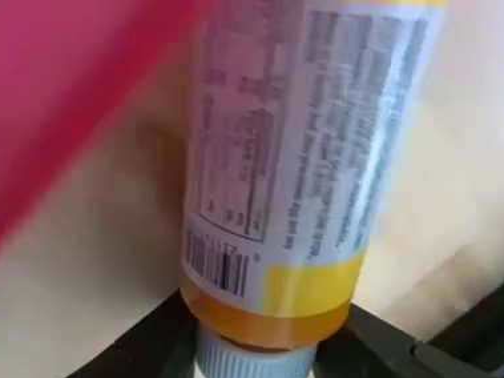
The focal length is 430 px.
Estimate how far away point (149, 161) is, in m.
0.09
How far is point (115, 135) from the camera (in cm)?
8.4
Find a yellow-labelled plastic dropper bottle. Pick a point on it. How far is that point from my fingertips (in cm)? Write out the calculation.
Where the fingertips would meet: at (260, 311), depth ≈ 10.9 cm
Yellow-labelled plastic dropper bottle: at (307, 173), depth ≈ 6.5 cm
Ahead = object depth - fingertip depth = 6.5 - 10.9 = -4.4 cm
Right of the fingertips ≈ 0.3 cm
Down from the fingertips ≈ -2.8 cm
Straight-line distance = sqrt(ahead^2 + right^2 + down^2) = sqrt((-4.4)^2 + 0.3^2 + (-2.8)^2) = 5.2 cm
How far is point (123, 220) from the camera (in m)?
0.09
